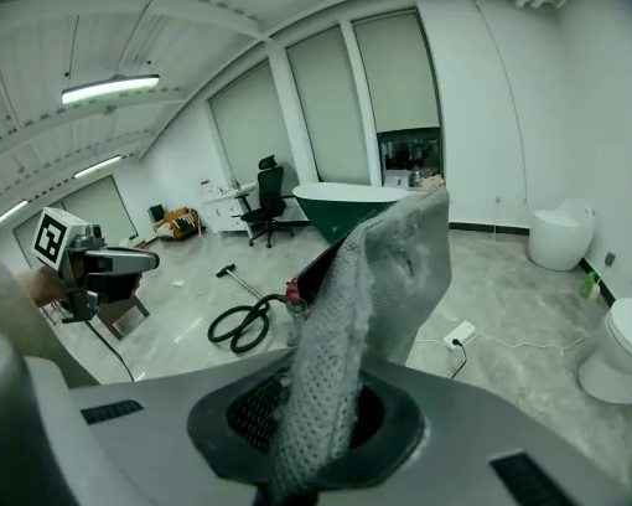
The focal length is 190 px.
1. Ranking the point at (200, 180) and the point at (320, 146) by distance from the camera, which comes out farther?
The point at (200, 180)
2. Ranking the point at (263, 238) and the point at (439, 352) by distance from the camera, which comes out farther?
The point at (263, 238)
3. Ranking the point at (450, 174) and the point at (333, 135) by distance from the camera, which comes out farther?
The point at (333, 135)
